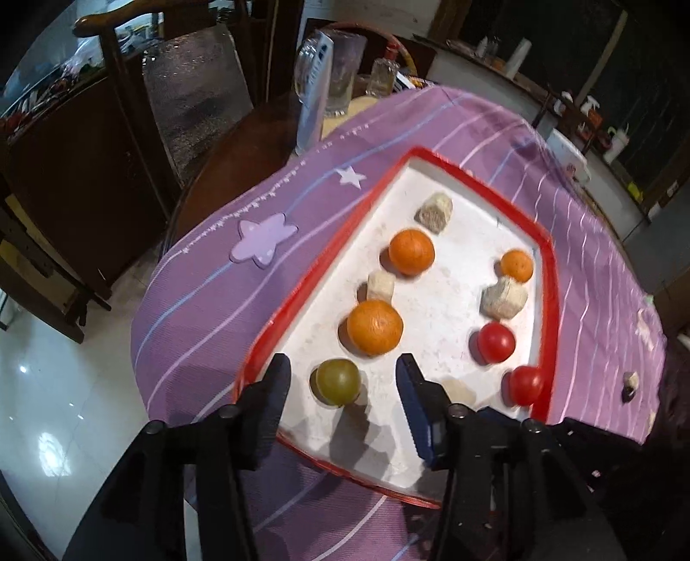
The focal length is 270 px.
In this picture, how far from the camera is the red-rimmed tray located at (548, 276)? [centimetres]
23.0 cm
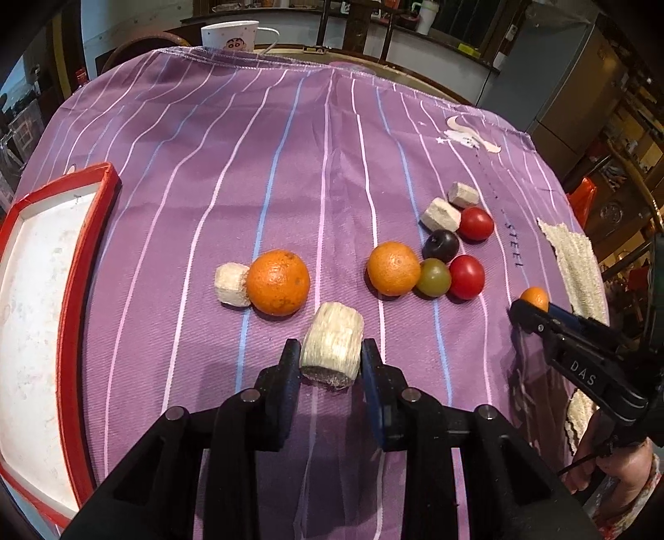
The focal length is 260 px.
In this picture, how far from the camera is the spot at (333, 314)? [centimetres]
12.3 cm
